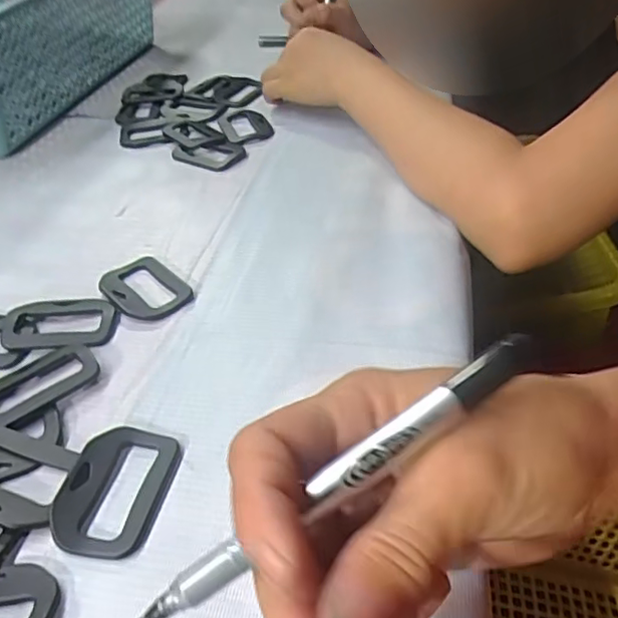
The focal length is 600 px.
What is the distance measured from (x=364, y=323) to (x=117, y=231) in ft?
0.662

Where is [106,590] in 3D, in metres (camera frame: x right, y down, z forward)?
(-0.078, 0.109, 0.233)

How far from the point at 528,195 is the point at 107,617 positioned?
0.311 metres

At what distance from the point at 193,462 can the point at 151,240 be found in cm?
19.7

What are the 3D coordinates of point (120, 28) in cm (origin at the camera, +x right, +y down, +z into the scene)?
(-20.3, -30.3, 65.0)

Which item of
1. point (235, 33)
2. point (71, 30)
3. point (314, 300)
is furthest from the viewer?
point (235, 33)

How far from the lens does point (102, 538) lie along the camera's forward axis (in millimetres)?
248

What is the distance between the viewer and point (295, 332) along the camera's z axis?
1.117 feet

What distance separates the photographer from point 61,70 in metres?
0.572

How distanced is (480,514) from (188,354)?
214 millimetres

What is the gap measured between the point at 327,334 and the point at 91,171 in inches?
11.31

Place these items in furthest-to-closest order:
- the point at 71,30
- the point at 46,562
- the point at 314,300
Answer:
the point at 71,30 → the point at 314,300 → the point at 46,562

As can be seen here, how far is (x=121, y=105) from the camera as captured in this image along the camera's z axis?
0.588m

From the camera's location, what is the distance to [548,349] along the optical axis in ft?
1.913

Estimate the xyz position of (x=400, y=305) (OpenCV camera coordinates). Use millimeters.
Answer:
(53, -2, 348)

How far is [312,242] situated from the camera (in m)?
0.397

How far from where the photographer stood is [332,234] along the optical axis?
0.401 m

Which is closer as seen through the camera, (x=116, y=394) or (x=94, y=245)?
(x=116, y=394)

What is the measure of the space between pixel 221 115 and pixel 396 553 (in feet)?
1.626

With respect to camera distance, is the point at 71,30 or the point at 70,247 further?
the point at 71,30

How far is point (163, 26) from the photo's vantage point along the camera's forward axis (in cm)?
80.6

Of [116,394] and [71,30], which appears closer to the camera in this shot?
[116,394]

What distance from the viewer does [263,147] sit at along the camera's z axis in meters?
0.512
